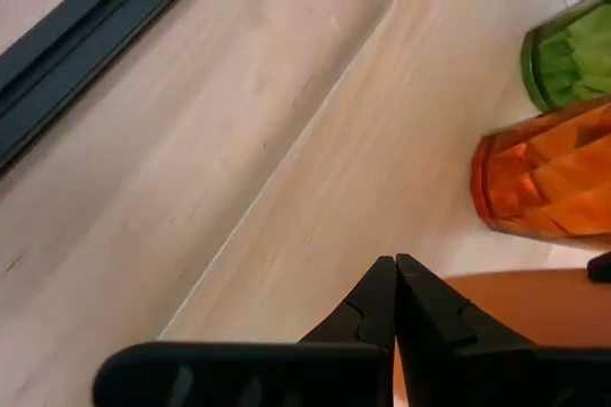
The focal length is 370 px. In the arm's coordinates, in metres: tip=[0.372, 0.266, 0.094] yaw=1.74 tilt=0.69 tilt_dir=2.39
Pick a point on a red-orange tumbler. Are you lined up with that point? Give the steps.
Red-orange tumbler: at (595, 164)
Where the gripper would land if it went straight down: (308, 256)
Error right in the image: about 0.102 m
Error up in the image: about 0.040 m
Image right, in the arm's axes = (cos(yaw), sin(yaw)) = (cos(1.74), sin(1.74)) = (-0.168, 0.986)
Image up, in the arm's axes = (-sin(yaw), cos(yaw)) = (-0.986, -0.168)
Move = error right * image right + error up * image up = 0.102 * (-0.168, 0.986) + 0.040 * (-0.986, -0.168) = (-0.057, 0.094) m
Target = tip + move = (0.372, 0.266) + (-0.057, 0.094) = (0.315, 0.360) m
Distance to move = sqrt((-0.057)^2 + 0.094^2) = 0.110 m
Lined up (within 0.02 m)? 0.110 >= 0.02, so no
